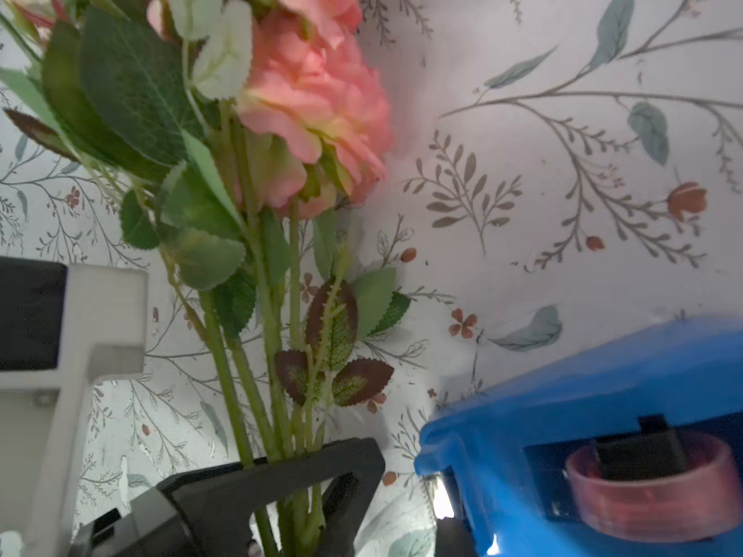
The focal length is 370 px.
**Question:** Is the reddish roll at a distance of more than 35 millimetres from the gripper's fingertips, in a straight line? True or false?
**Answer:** true

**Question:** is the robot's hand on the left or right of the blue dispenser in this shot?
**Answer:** left

